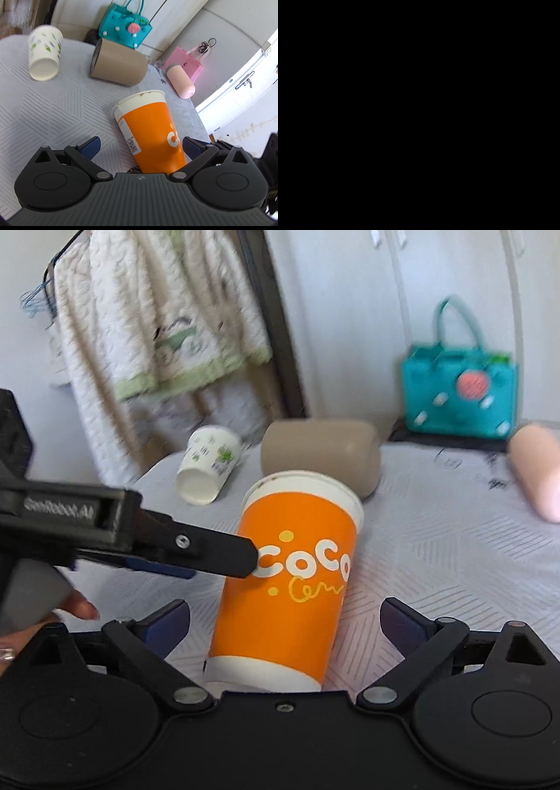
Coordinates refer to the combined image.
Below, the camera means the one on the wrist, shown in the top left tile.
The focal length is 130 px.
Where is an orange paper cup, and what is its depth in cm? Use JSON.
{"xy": [153, 135], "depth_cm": 15.0}
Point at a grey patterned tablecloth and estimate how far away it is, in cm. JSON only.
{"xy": [51, 108], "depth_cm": 15.2}
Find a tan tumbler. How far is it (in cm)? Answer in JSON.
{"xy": [118, 63], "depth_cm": 21.0}
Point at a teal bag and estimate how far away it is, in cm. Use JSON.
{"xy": [125, 26], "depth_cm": 63.6}
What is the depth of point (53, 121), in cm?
14.4
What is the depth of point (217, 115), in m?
1.17
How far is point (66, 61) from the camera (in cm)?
21.4
